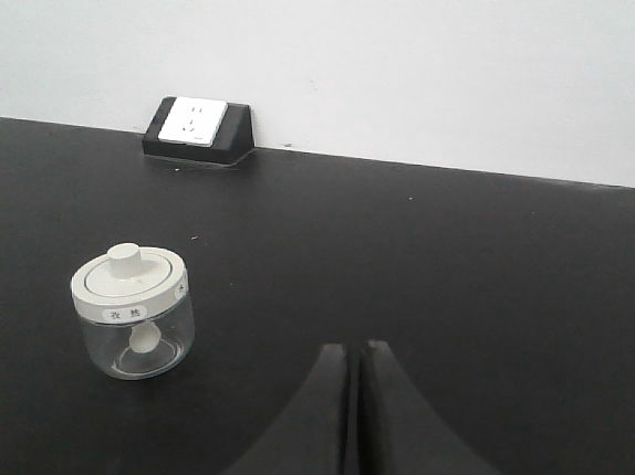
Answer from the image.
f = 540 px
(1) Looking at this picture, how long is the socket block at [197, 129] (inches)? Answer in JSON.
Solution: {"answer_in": 6.0}
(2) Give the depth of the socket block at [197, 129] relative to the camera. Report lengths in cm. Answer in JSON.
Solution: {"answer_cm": 82.7}
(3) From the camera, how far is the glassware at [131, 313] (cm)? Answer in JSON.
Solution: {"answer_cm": 38.3}
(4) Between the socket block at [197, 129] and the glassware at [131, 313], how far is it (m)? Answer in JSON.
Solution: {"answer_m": 0.505}
